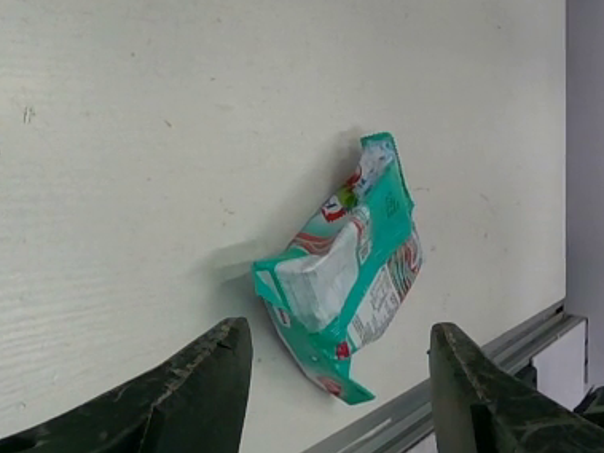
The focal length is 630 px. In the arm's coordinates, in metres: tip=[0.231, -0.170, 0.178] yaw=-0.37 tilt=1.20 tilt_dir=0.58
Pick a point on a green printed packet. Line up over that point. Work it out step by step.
Green printed packet: at (335, 286)
Where the gripper would land: (1, 300)
Gap right in the picture ≈ 0.167 m
Gap up in the picture ≈ -0.002 m
Picture right, in the arm's axes = (cos(yaw), sin(yaw)) = (cos(-0.37), sin(-0.37)) = (0.932, -0.362)
Picture up, in the arm's axes = (-sin(yaw), cos(yaw)) = (0.362, 0.932)
Move = gap right × picture right + gap up × picture up = 0.167 × (0.932, -0.362) + (-0.002) × (0.362, 0.932) = (0.155, -0.062) m
Goal = tip + move = (0.231, -0.170) + (0.155, -0.062) = (0.386, -0.232) m
Length of the move = √(0.155² + (-0.062)²) = 0.167 m
Lined up before moving (within 0.02 m)? 0.167 ≥ 0.02, so no
